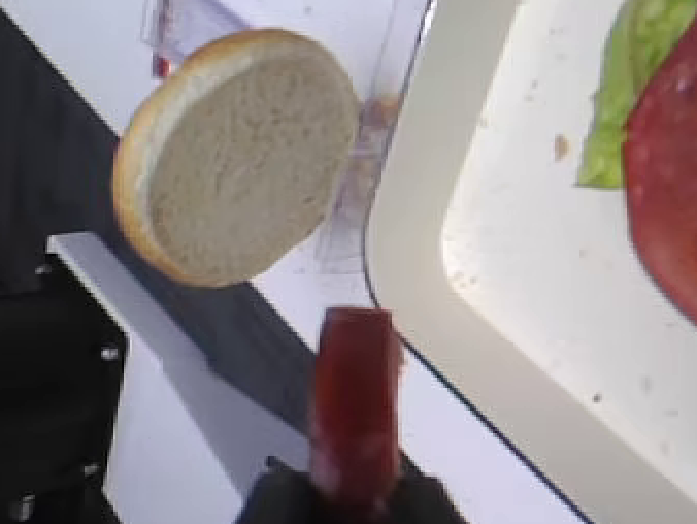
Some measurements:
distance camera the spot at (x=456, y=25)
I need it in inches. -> 11.0 in
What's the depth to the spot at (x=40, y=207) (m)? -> 2.532 m
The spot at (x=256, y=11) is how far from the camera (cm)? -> 38.9 cm
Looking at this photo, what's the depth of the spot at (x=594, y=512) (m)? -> 0.254 m
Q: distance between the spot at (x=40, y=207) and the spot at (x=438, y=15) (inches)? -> 94.2 in
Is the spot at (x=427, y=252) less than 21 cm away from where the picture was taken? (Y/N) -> N
